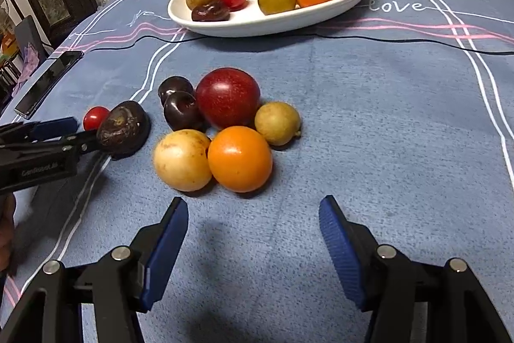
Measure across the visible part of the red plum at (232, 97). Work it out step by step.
Actual span ≈ 4.1 cm
Endpoints: (195, 100), (260, 96)
Apparent span = sqrt((260 - 195)^2 + (100 - 96)^2) = 65 px
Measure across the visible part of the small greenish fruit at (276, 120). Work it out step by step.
Actual span ≈ 2.7 cm
Endpoints: (262, 105), (293, 138)
Apparent span = sqrt((293 - 262)^2 + (138 - 105)^2) = 45 px
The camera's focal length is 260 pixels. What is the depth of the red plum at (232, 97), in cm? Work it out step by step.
Depth = focal length * actual span / apparent span = 260 * 4.1 / 65 = 16.4 cm
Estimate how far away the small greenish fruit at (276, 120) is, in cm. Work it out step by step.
Depth = focal length * actual span / apparent span = 260 * 2.7 / 45 = 15.6 cm
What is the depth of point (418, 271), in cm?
6.5
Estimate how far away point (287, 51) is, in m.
0.22
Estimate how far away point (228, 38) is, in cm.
25.8
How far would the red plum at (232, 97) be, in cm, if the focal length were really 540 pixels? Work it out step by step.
Depth = focal length * actual span / apparent span = 540 * 4.1 / 65 = 34.1 cm
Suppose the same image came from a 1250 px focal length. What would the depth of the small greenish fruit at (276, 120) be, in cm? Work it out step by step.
Depth = focal length * actual span / apparent span = 1250 * 2.7 / 45 = 75.0 cm
